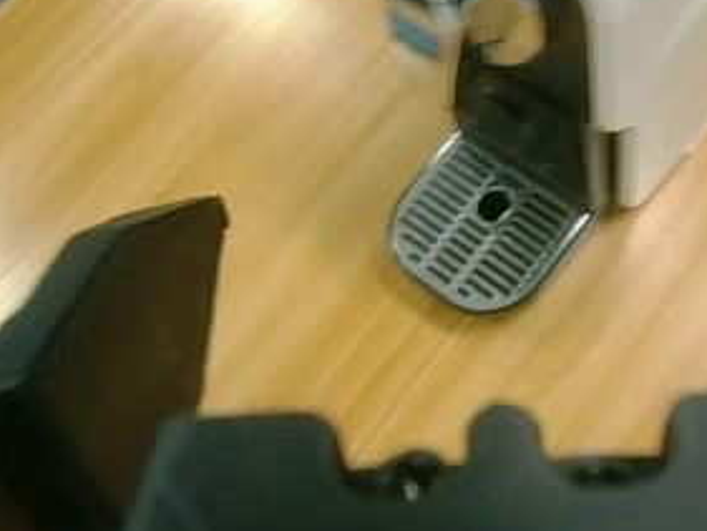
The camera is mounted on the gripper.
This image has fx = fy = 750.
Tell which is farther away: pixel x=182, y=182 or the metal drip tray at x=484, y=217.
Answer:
Pixel x=182, y=182
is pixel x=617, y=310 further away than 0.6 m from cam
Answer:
No
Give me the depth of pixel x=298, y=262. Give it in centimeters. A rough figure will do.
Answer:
About 41 cm
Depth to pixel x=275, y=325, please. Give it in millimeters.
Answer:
About 400 mm
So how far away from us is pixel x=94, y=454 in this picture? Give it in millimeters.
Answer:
About 92 mm
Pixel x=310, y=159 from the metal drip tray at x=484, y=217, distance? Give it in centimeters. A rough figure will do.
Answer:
About 12 cm
